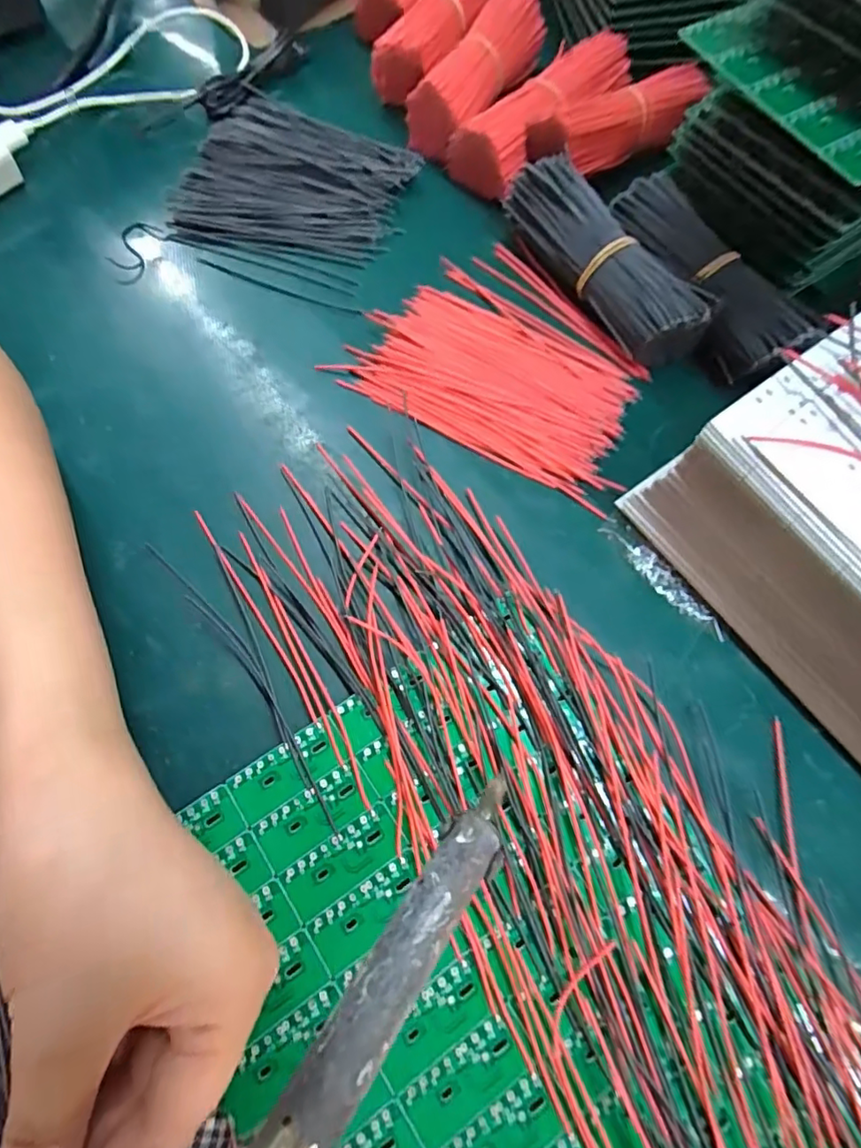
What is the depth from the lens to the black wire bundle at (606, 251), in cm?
29.1
